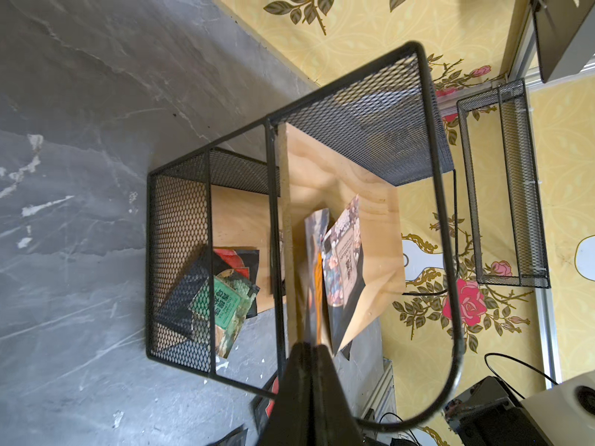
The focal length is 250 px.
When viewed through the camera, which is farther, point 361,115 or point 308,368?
point 361,115

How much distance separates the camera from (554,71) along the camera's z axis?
314 millimetres

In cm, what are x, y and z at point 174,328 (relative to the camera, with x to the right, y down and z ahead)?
(-11.3, 9.1, 23.7)

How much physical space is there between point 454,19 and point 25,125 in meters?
0.597

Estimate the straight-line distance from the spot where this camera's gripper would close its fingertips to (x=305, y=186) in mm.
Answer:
102

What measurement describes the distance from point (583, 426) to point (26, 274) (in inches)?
17.59

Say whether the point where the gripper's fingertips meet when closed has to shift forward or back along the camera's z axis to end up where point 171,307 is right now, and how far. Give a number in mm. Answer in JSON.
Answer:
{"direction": "forward", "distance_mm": 141}

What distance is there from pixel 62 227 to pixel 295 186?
0.593 feet

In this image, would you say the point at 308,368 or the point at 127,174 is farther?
the point at 127,174

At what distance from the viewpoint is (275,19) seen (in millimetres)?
395

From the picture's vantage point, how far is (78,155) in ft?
0.669

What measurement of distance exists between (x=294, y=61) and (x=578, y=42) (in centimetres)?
41.8

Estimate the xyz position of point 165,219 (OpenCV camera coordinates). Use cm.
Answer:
(-12.6, -0.4, 24.2)

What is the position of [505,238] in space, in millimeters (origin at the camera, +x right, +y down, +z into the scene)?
(557, 37, 648)

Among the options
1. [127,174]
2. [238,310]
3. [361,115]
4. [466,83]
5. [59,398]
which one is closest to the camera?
[361,115]

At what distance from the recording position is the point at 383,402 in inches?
28.59

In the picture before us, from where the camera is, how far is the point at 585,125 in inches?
22.10

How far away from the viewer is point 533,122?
612 millimetres

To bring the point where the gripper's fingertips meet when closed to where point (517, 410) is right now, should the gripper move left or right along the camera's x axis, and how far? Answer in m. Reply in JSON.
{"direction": "right", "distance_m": 0.212}

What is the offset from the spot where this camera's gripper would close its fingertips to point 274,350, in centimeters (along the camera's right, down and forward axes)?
(-3.6, 12.8, 27.8)

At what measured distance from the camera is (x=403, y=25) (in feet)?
1.428

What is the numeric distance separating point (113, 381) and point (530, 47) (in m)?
0.782

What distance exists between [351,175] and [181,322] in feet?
0.687

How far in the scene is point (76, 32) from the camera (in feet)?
0.681

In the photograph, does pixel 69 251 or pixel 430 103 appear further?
pixel 69 251

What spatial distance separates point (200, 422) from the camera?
0.893 feet

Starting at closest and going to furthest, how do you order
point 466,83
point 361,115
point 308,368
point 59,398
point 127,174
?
point 308,368, point 361,115, point 59,398, point 127,174, point 466,83
